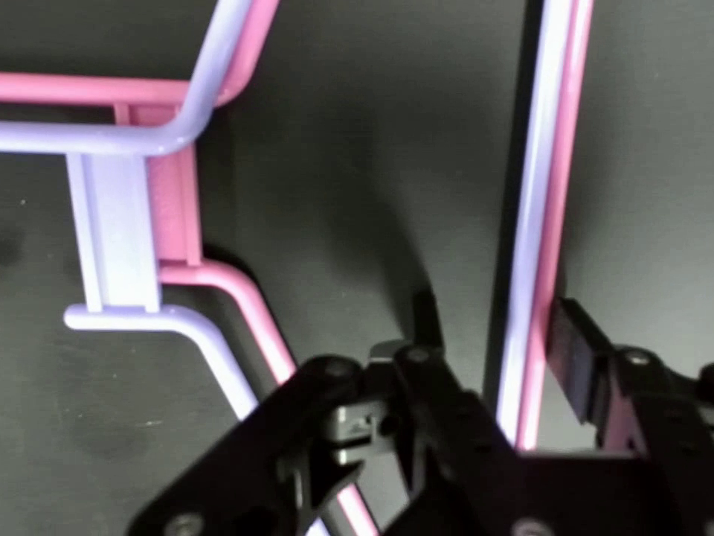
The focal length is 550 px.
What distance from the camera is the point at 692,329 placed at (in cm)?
17.0

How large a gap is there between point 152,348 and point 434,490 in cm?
11.2

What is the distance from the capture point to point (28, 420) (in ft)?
0.586

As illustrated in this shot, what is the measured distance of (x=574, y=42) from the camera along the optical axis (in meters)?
0.140

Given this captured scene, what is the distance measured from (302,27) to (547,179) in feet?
0.253

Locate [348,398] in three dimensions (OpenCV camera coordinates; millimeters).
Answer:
(-2, 27, 113)

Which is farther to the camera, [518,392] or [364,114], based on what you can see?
[518,392]

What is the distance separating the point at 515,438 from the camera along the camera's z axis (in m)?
0.177

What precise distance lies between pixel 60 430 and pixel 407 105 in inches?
5.78

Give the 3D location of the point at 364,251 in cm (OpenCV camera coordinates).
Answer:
(0.2, -0.5, 16.1)

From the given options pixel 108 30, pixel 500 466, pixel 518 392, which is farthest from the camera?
pixel 518 392

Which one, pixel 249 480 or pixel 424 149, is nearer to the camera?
pixel 249 480

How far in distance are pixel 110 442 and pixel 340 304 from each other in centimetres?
8.7

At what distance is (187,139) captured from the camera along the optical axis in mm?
143

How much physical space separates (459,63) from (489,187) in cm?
3.5

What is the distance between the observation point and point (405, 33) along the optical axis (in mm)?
143

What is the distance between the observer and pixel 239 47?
0.141 m

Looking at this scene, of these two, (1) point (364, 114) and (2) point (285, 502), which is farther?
(1) point (364, 114)

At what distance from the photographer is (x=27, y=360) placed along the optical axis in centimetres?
17.2

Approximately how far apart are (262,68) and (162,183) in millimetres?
41

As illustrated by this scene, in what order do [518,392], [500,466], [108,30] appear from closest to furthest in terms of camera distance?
[500,466] → [108,30] → [518,392]

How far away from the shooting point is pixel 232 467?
0.090 metres

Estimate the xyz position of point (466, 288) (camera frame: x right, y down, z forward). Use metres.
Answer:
(0.034, 0.006, 0.165)
